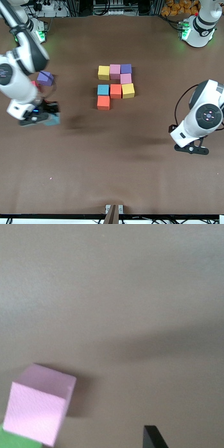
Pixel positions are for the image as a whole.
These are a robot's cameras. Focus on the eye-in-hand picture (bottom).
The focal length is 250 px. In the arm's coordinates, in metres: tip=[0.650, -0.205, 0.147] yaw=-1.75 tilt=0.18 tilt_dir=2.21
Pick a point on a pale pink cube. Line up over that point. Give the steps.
Pale pink cube: at (39, 404)
Where the gripper would land: (93, 367)
Offset right in the picture ≈ -0.051 m
Offset up in the picture ≈ -0.022 m
Picture right, in the arm's axes = (cos(yaw), sin(yaw)) = (cos(-1.75), sin(-1.75)) = (-0.178, -0.984)
Picture up, in the arm's axes = (-sin(yaw), cos(yaw)) = (0.984, -0.178)
Move = offset right · picture right + offset up · picture up = -0.051 · (-0.178, -0.984) + (-0.022) · (0.984, -0.178) = (-0.013, 0.054) m
Target = tip + move = (0.650, -0.205) + (-0.013, 0.054) = (0.637, -0.151) m
Length of the move = √((-0.013)² + 0.054²) = 0.056 m
Lined up to begin with (within 0.02 m)? 0.056 ≥ 0.02, so no
